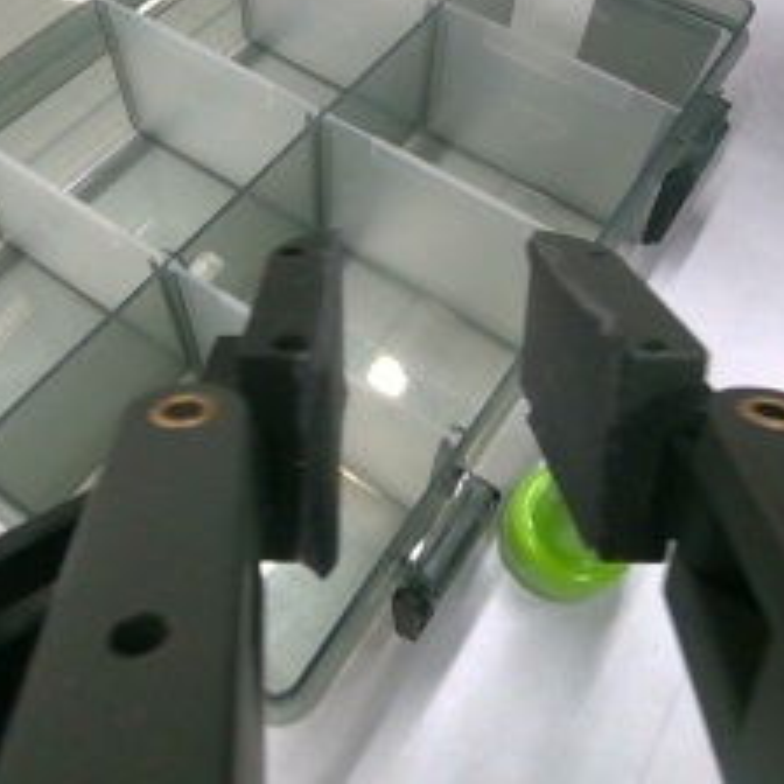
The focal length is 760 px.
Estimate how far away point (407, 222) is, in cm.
17.0
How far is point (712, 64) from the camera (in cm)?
17.4
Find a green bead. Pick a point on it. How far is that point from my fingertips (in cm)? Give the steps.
Where the fingertips would meet: at (418, 331), depth ≈ 10.8 cm
Green bead: at (551, 565), depth ≈ 14.4 cm
Ahead = object depth − fingertip depth = 14.4 − 10.8 = 3.6 cm
Right of the fingertips ≈ 2.7 cm
Down from the fingertips ≈ 4.3 cm
Distance = √(ahead² + right² + down²) = √(3.6² + 2.7² + 4.3²) = 6.2 cm
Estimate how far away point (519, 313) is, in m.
0.17
